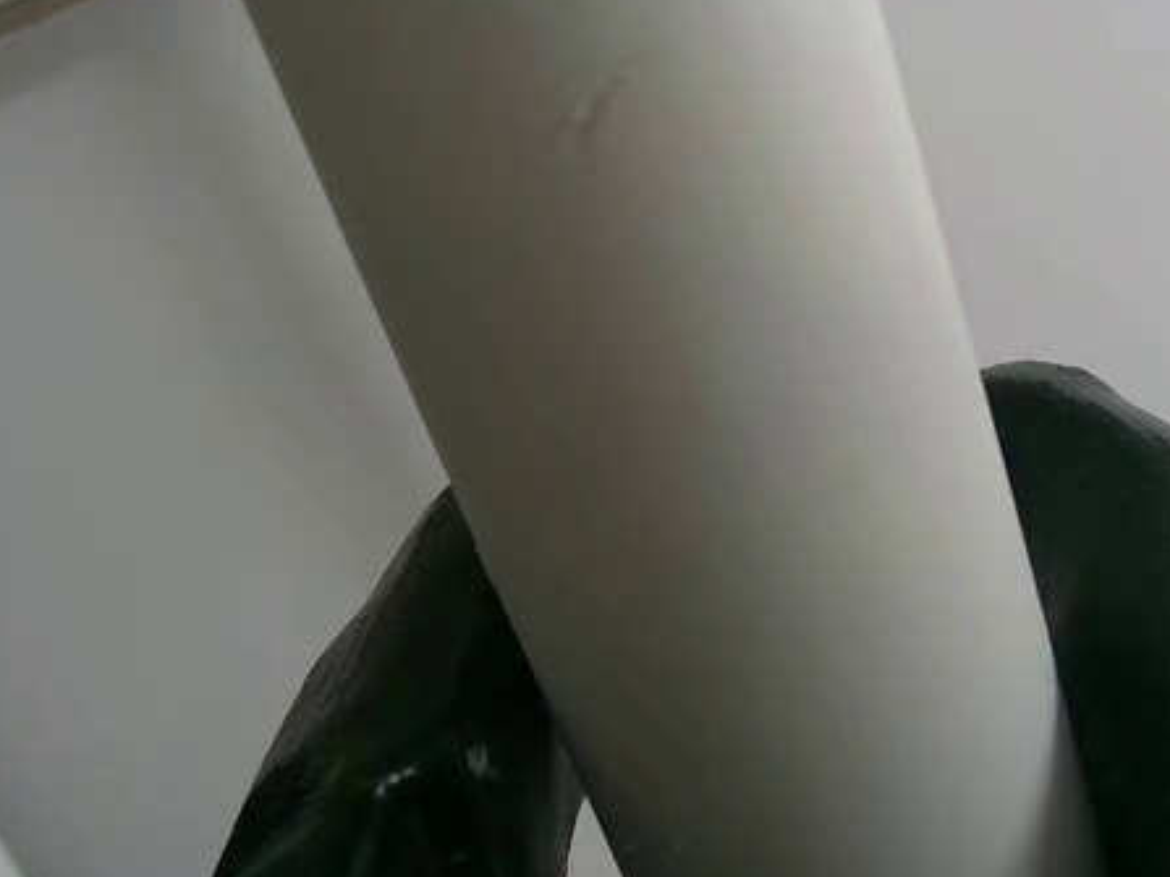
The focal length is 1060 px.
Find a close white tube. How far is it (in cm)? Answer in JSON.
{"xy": [530, 187], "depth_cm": 5.5}
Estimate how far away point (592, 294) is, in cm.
5.5
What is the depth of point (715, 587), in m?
0.056
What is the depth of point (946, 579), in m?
0.059
